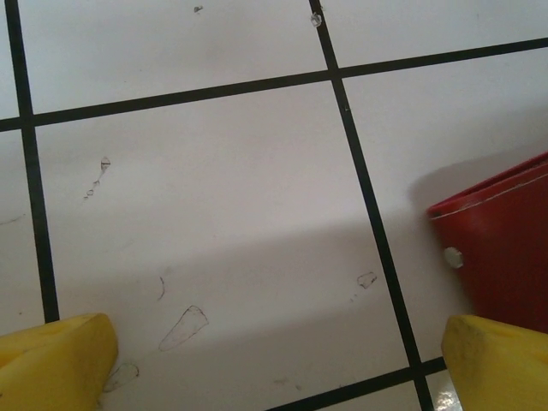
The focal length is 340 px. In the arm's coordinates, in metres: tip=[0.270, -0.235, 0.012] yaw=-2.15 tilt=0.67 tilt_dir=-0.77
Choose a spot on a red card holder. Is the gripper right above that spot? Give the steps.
Red card holder: pixel (491, 226)
Spot straight below the gripper: (274, 327)
Gap right in the image ~ 0.060 m
Gap up in the image ~ 0.029 m
Image right, in the arm's axes = (cos(yaw), sin(yaw)) = (cos(-2.15), sin(-2.15)) = (-0.547, -0.837)
Image up, in the arm's axes = (-sin(yaw), cos(yaw)) = (0.837, -0.547)
Move = gap right * image right + gap up * image up = 0.060 * (-0.547, -0.837) + 0.029 * (0.837, -0.547) = (-0.009, -0.066) m
Target = tip + move = (0.270, -0.235) + (-0.009, -0.066) = (0.261, -0.301) m
Length of the move = sqrt((-0.009)**2 + (-0.066)**2) = 0.067 m
Lined up (within 0.02 m)? 0.067 >= 0.02, so no
